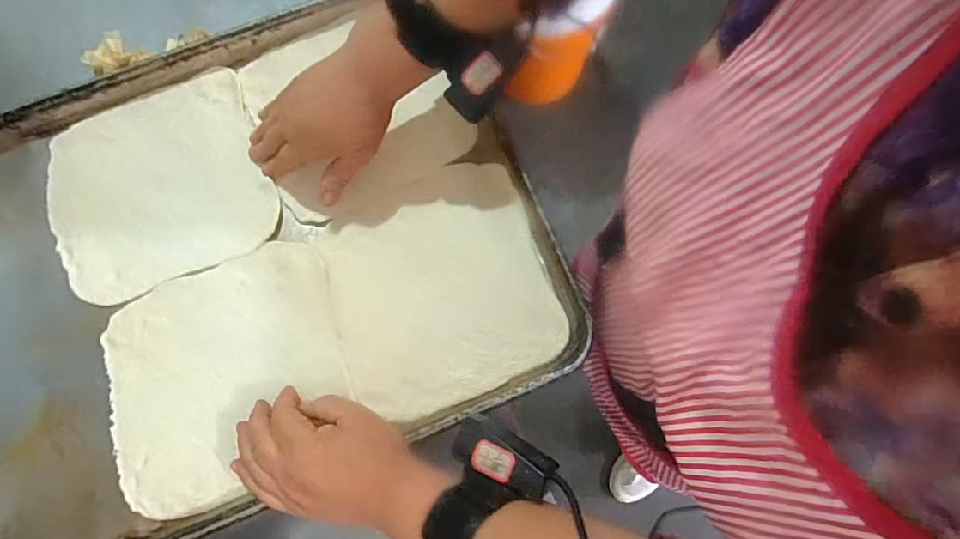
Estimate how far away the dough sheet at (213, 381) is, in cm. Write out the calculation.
Endpoints: (111, 435), (340, 346)
Actual size ≈ 20.6 cm
Size in pixels = √((340 − 111)² + (435 − 346)²) = 246 px
Focal length ≈ 520 px
Distance from the camera = focal length × actual size / size in pixels = 520 × 20.6 / 246 = 43.5 cm
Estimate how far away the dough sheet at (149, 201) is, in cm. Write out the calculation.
Endpoints: (63, 264), (275, 185)
Actual size ≈ 20.7 cm
Size in pixels = √((275 − 63)² + (264 − 185)²) = 226 px
Distance from the camera = focal length × actual size / size in pixels = 520 × 20.7 / 226 = 47.6 cm
